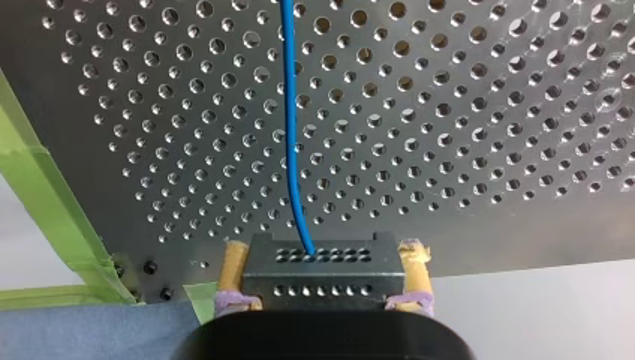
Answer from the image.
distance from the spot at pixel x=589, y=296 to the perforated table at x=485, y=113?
18.6 centimetres
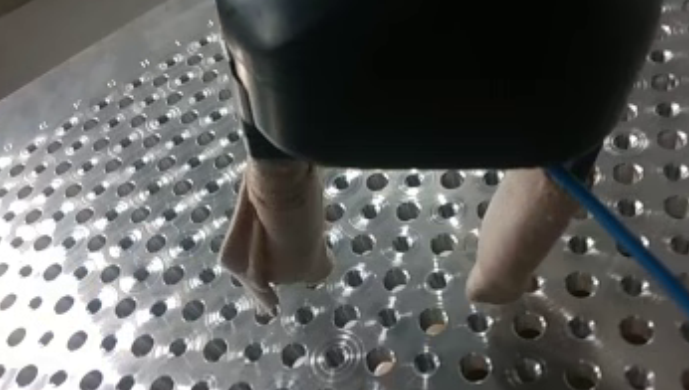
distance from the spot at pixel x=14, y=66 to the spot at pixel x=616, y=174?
210.0 centimetres
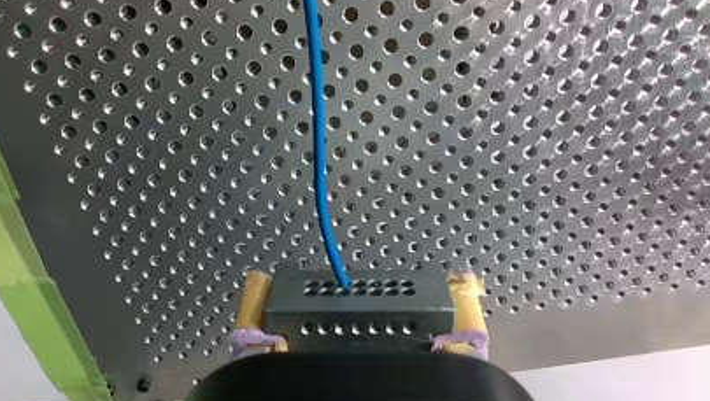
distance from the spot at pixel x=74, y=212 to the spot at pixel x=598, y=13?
34.6 centimetres
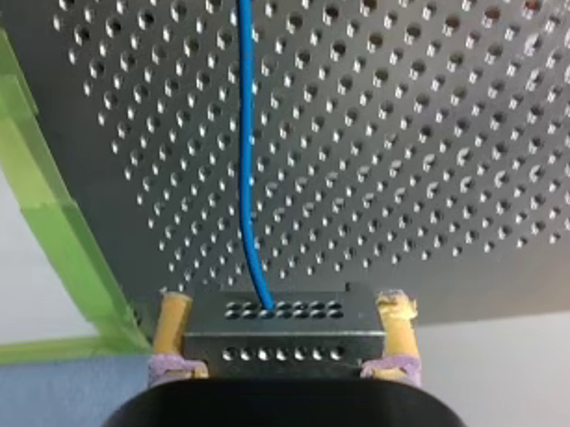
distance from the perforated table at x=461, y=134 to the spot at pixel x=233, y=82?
13.8 centimetres
